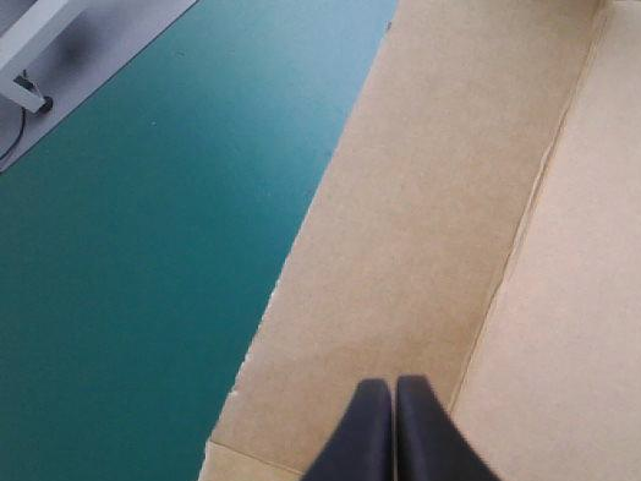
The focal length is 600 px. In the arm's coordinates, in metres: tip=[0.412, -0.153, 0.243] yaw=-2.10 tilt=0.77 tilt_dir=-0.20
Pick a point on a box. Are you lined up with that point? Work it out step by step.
Box: at (636, 245)
Going straight down, the gripper lands at: (508, 457)
Error right in the picture ≈ 0.067 m
Error up in the picture ≈ 0.089 m
Picture right, in the arm's axes = (cos(yaw), sin(yaw)) = (cos(-2.10), sin(-2.10)) = (-0.505, -0.863)
Picture up, in the arm's axes = (-sin(yaw), cos(yaw)) = (0.863, -0.505)
Move = error right * picture right + error up * picture up = 0.067 * (-0.505, -0.863) + 0.089 * (0.863, -0.505) = (0.043, -0.103) m
Goal = tip + move = (0.412, -0.153) + (0.043, -0.103) = (0.455, -0.256) m
Distance to move = sqrt(0.043^2 + (-0.103)^2) = 0.112 m
Lined up (within 0.02 m)? 0.112 >= 0.02, so no
